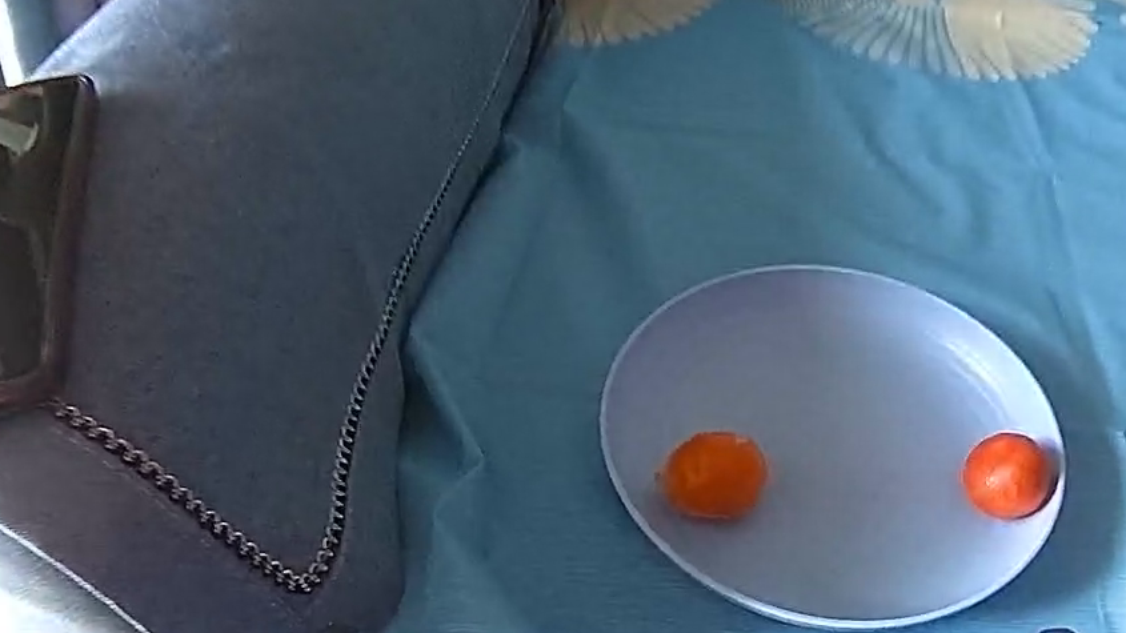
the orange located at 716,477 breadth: 4.3 centimetres.
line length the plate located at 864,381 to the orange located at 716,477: 10.2 centimetres.
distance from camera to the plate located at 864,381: 44.8 centimetres.
